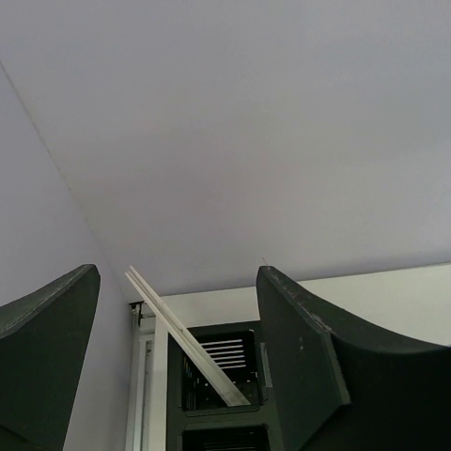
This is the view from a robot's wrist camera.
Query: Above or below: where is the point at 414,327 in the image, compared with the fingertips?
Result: Below
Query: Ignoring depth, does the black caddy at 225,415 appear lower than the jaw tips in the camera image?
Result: Yes
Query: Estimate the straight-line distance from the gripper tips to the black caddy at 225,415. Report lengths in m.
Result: Approximately 0.236 metres
